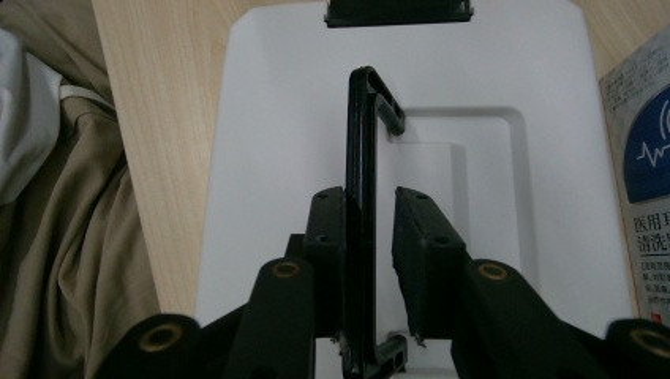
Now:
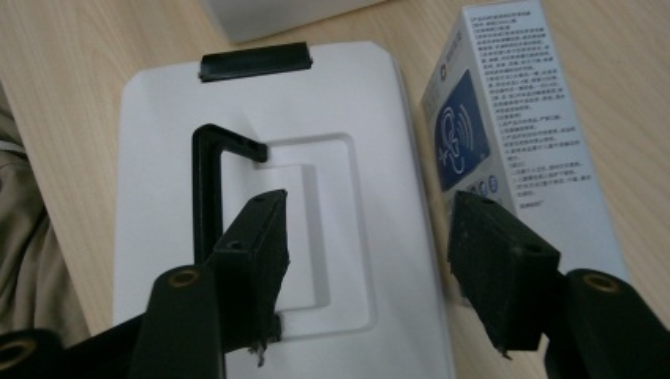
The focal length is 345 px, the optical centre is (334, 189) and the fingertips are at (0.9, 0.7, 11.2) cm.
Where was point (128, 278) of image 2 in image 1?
[218, 257]
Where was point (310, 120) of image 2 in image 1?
[466, 87]
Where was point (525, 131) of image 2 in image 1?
out of view
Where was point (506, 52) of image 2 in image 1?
out of view
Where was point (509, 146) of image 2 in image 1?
out of view
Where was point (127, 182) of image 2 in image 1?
[227, 140]
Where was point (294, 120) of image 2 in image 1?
[444, 85]
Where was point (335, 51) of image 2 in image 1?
[505, 1]
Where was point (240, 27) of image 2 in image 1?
out of view
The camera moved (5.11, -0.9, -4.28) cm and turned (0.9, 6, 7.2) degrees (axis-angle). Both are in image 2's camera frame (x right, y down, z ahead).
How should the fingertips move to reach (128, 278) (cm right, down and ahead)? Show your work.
In image 1: (218, 257)
Lens distortion: small
With the camera's turn undone = (218, 257) rotated by (-0.9, -6, -7.2) degrees = (186, 283)
Parallax in x = 186 - 128 = 58 px
Pixels from centre = 186 - 334 = -148 px
Depth = (focal length × move right - pixels from centre × move ahead) / parallax = (345 × 5.11 - (-148) × (-4.28)) / 58 = (1762.95 - 633.44) / 58 = 1129.51 / 58 = 19.5 cm
Right of the camera ≈ -11.8 cm
Down from the camera ≈ 5.1 cm
From the fingertips = (right, down, depth) - fingertips = (-11.8, 5.1, 19.5) - (0.9, 0.7, 11.2) = (-12.7, 4.4, 8.3) cm
Would the fingertips close on that exact spot? no
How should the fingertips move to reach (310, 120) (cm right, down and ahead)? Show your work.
In image 1: (466, 87)
Lens distortion: small
With the camera's turn undone = (466, 87) rotated by (-0.9, -6, -7.2) degrees = (413, 83)
Parallax in x = 413 - 310 = 103 px
Pixels from centre = 413 - 334 = 79 px
Depth = (focal length × move right - pixels from centre × move ahead) / parallax = (345 × 5.11 - 79 × (-4.28)) / 103 = (1762.95 - (-338.12)) / 103 = 2101.07 / 103 = 20.4 cm
Right of the camera = (x - centre x) × depth / focal length = (310 - 334) × 20.4 / 345 = -1.4 cm
Down from the camera = (y - centre y) × depth / focal length = (120 - 189) × 20.4 / 345 = -4.1 cm
From the fingertips = (right, down, depth) - fingertips = (-1.4, -4.1, 20.4) - (0.9, 0.7, 11.2) = (-2.3, -4.8, 9.2) cm
Would the fingertips close on that exact spot? no
